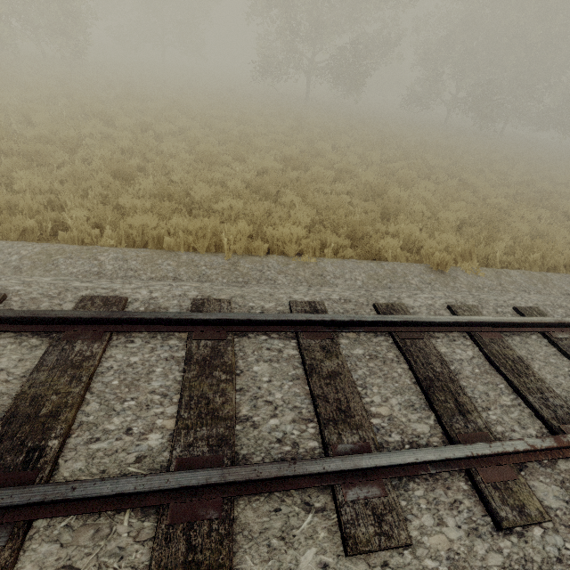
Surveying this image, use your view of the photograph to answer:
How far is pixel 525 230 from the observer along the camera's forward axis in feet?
27.7

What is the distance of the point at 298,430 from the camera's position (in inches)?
98.3

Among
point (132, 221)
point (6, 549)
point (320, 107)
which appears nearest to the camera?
point (6, 549)

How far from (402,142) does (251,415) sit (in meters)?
18.5

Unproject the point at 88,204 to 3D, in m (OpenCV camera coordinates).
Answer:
(-3.94, -1.62, 5.71)

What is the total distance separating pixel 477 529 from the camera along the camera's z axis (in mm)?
2133

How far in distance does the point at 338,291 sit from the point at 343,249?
217 cm

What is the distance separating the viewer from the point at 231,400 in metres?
2.56

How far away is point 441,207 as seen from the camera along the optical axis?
29.2ft

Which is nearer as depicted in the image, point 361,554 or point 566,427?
point 361,554

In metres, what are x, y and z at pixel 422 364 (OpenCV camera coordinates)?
(1.57, 0.91, 3.25)

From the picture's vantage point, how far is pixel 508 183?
12.9 metres

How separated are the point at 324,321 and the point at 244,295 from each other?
1.14 meters

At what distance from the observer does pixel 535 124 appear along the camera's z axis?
2998cm

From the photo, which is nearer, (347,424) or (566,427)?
(347,424)

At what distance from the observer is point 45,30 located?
18.6 m

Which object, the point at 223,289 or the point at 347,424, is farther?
the point at 223,289

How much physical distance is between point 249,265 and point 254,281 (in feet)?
1.35

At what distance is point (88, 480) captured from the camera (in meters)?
1.81

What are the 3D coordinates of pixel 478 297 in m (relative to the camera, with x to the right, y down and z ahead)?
(3.23, 0.20, 4.75)

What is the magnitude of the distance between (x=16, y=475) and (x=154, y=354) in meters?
1.22

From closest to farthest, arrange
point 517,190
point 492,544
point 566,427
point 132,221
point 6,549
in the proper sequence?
point 6,549, point 492,544, point 566,427, point 132,221, point 517,190

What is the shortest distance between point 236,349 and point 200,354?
0.38 m
